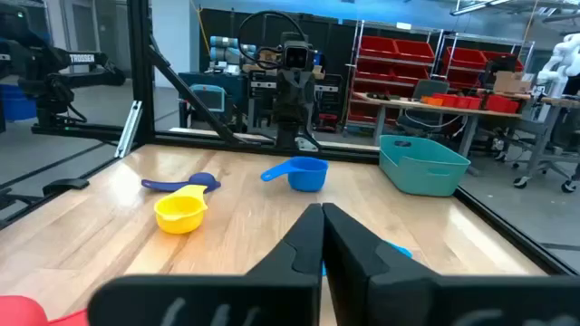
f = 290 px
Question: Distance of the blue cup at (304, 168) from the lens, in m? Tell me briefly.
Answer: I'd estimate 0.590 meters.

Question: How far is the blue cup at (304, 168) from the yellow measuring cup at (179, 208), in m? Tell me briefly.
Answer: Somewhere around 0.257 meters.

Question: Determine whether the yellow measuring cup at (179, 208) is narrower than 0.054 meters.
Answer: no

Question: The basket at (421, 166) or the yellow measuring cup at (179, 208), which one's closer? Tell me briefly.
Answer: The yellow measuring cup is nearer the lens.

